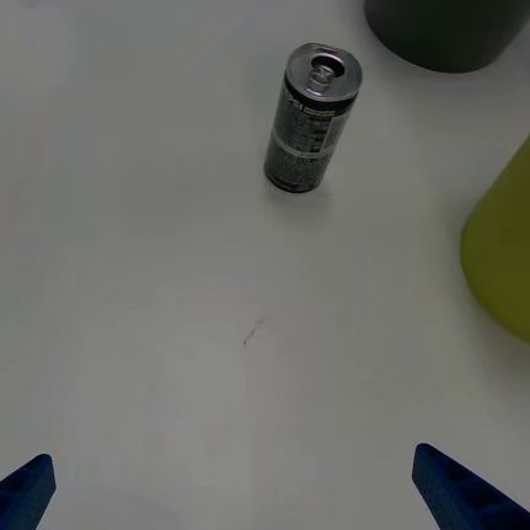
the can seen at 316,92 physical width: 4.7 centimeters
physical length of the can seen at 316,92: 10.8 centimeters
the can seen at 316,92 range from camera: 31.2 centimeters
